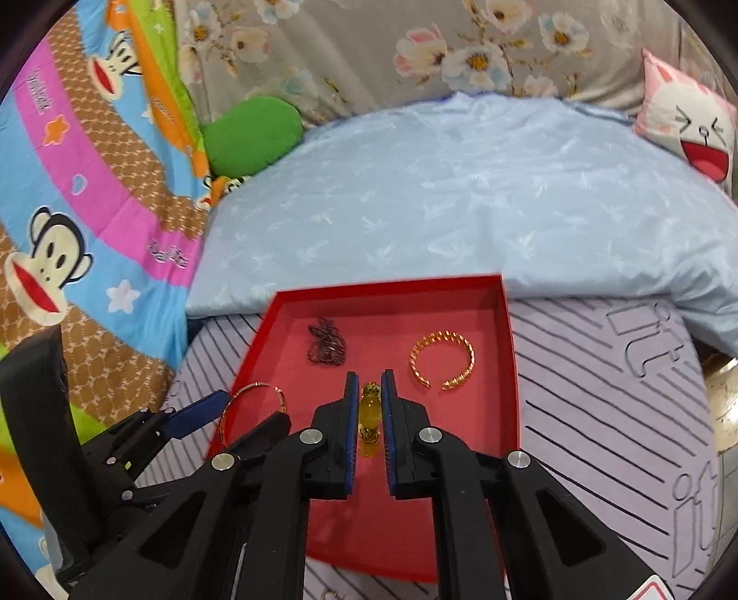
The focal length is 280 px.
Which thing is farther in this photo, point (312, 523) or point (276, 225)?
point (276, 225)

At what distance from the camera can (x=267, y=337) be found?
29.4cm

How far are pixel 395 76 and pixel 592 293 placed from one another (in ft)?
2.826

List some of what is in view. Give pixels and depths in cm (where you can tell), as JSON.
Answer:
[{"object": "yellow beaded bracelet", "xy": [369, 413]}, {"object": "striped lilac sheet", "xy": [600, 393], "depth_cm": 17.8}, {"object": "colourful monkey blanket", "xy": [83, 208]}]

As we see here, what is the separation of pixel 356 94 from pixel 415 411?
0.995 meters

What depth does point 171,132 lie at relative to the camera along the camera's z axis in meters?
0.515

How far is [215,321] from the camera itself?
1.303ft

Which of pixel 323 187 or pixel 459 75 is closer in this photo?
pixel 323 187

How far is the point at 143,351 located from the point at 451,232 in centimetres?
49.3

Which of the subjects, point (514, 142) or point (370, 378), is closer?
point (370, 378)

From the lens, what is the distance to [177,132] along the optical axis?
1.778 feet

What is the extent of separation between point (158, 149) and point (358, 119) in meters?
0.621

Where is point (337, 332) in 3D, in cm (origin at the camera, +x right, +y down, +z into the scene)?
(-3.6, 2.3, 30.7)

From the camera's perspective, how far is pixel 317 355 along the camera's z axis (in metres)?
0.296

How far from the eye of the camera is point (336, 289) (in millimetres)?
291

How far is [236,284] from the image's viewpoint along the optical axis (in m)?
0.368

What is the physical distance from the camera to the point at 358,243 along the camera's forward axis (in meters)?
0.352

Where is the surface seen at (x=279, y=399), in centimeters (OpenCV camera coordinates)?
(-9.4, 9.1, 27.5)
